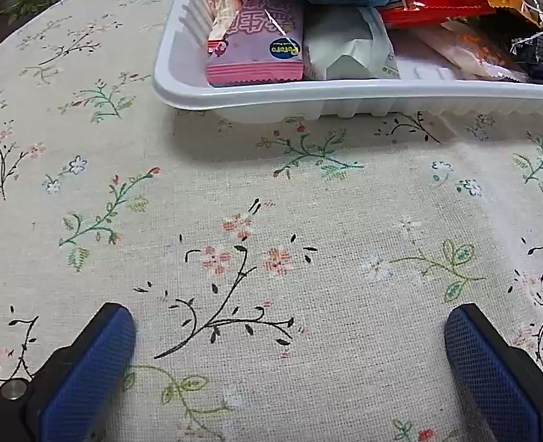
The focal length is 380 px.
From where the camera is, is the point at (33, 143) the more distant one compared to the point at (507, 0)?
Yes

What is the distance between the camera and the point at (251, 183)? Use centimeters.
15.9 centimetres

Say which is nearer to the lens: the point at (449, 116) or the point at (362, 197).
The point at (362, 197)

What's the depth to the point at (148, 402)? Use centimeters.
11.2 centimetres

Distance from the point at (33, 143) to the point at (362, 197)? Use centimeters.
17.8 centimetres

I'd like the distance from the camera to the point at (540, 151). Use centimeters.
16.4 centimetres

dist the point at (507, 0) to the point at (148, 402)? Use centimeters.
23.9 centimetres

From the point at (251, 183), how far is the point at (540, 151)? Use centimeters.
15.5 centimetres

